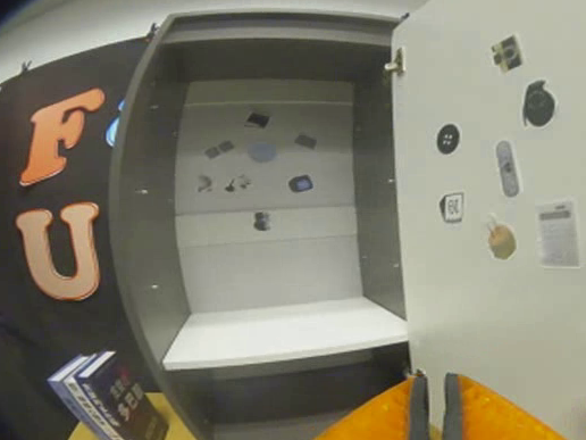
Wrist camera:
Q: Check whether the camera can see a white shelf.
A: Yes.
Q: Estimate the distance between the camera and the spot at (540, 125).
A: 0.209 metres.
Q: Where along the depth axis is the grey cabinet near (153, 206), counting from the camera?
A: 0.578 metres.
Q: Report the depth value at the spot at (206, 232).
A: 0.744 metres.
